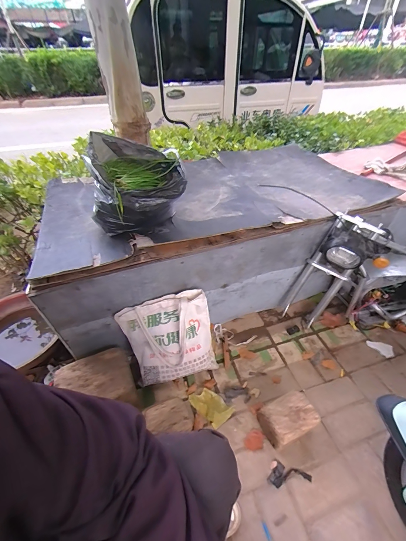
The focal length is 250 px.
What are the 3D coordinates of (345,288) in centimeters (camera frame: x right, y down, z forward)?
(71.1, 9.0, 124.7)

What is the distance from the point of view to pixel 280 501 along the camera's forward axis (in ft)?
2.321

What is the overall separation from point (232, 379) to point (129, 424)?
28.05 inches

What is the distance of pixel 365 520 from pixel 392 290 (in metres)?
0.920

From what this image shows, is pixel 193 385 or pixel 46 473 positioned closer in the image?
pixel 46 473

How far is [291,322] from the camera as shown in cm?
117.9

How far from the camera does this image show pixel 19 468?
0.172m

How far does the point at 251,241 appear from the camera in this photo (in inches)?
35.55

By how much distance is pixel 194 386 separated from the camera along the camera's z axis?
95.4 cm

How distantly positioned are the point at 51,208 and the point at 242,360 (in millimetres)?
1015

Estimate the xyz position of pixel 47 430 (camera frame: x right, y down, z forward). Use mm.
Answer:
(-127, 130, 203)

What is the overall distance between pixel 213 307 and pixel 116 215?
0.538 metres

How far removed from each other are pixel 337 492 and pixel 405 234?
1.159m

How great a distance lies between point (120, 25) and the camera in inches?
45.37

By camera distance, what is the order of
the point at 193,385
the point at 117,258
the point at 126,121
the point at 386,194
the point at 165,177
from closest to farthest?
the point at 117,258 → the point at 165,177 → the point at 193,385 → the point at 386,194 → the point at 126,121

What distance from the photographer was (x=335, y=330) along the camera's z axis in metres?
1.147

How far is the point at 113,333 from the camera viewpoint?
97.0 centimetres

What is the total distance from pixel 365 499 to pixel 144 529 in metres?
0.755

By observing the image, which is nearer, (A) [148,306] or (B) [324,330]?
(A) [148,306]

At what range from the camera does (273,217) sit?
3.093 feet

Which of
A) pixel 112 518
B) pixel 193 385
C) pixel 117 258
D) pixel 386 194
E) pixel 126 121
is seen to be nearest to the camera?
pixel 112 518

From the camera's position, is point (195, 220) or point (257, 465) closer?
point (257, 465)

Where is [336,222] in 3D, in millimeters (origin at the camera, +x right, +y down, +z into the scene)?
(520, -188, 970)
